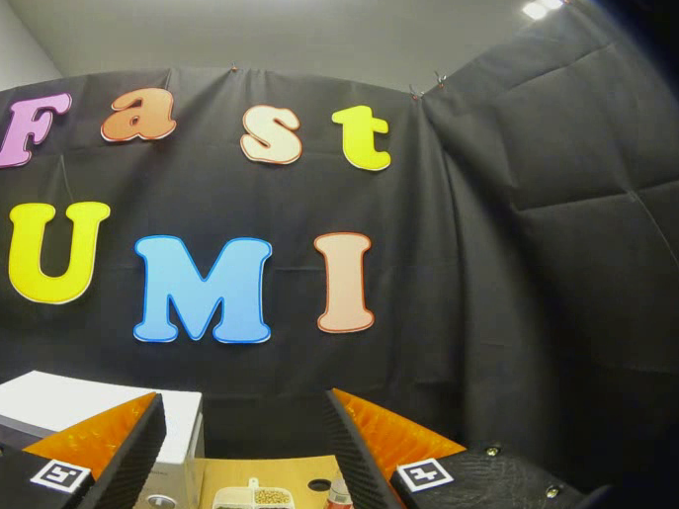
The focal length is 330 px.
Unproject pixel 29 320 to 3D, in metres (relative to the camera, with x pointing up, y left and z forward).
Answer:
(-0.197, 0.777, 0.496)

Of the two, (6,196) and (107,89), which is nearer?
(6,196)

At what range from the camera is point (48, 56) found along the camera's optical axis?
1.090 m

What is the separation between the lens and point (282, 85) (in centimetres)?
96.2

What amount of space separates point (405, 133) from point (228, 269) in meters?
0.822

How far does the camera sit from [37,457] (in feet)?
0.133

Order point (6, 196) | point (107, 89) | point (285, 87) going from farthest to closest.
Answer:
point (285, 87)
point (107, 89)
point (6, 196)

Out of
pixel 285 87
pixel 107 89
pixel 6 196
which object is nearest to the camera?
pixel 6 196

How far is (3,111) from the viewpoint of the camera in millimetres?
483

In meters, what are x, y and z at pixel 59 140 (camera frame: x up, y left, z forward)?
(0.409, 0.780, 0.595)

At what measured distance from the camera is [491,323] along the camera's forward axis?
2.384 feet

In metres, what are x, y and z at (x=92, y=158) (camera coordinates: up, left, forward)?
(0.326, 0.665, 0.645)

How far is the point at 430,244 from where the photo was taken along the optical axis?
95.3 centimetres

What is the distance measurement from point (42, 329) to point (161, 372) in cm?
35.7

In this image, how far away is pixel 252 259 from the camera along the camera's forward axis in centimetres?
79.7

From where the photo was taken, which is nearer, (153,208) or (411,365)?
(153,208)

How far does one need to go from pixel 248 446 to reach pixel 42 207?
95.7 cm

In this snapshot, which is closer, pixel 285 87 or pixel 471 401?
pixel 471 401

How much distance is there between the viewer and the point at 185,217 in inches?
29.25

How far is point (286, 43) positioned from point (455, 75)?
1325mm

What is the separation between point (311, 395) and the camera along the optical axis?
0.794 meters

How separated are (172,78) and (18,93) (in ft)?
1.986

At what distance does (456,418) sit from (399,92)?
1289 mm
